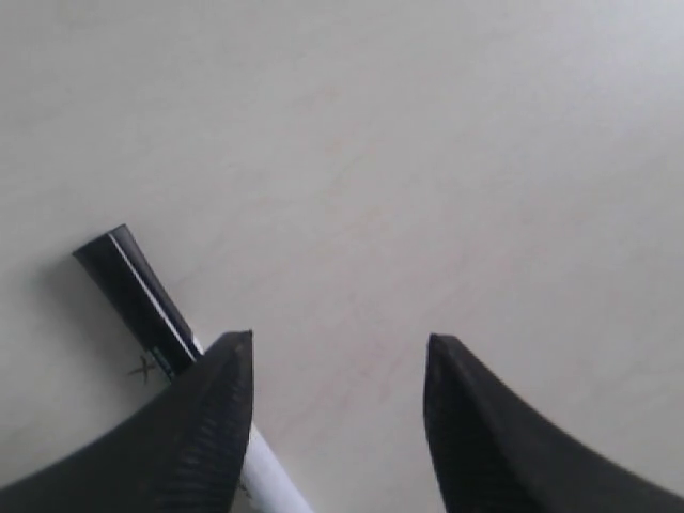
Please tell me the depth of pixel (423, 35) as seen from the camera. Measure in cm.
It's roughly 19.0 cm from the lens.
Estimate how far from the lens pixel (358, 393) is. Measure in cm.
19.3 cm, roughly.
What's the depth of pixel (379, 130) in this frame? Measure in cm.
18.8 cm or so.
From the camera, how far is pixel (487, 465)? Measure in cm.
I'd estimate 8.0 cm.
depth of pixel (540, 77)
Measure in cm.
The depth is 20.5 cm.
